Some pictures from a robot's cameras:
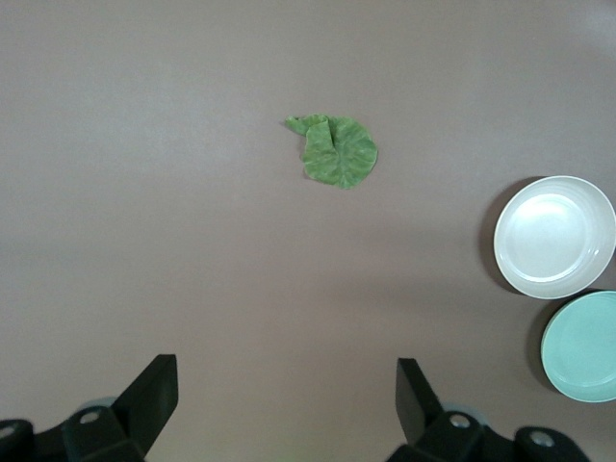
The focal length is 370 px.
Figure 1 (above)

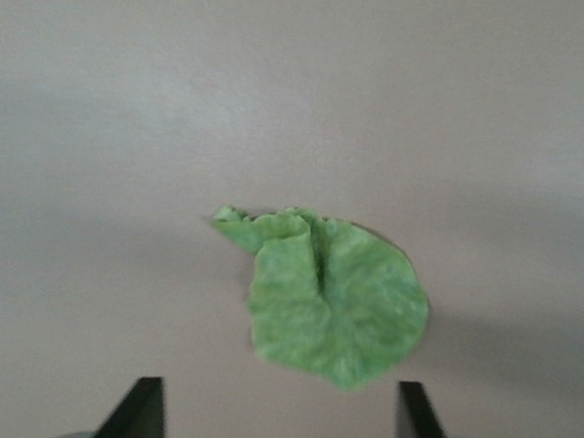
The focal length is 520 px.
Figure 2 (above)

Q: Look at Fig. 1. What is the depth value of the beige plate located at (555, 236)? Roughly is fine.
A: About 604 millimeters
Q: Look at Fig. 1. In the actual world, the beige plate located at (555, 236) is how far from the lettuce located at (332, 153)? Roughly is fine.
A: About 389 millimeters
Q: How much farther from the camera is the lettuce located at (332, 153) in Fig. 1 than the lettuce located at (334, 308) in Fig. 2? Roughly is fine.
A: 245 millimeters
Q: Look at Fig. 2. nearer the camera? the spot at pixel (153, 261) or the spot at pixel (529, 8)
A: The spot at pixel (529, 8)
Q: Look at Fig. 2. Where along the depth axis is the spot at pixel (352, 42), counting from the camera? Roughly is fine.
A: About 316 millimeters
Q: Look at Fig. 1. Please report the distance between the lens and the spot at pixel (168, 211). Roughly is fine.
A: About 588 millimeters
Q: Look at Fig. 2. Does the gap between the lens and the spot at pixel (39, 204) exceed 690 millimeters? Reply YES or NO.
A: NO
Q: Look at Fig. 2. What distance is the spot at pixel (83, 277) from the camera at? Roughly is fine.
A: About 360 millimeters
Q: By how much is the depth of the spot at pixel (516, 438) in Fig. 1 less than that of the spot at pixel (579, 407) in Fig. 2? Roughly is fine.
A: 216 millimeters
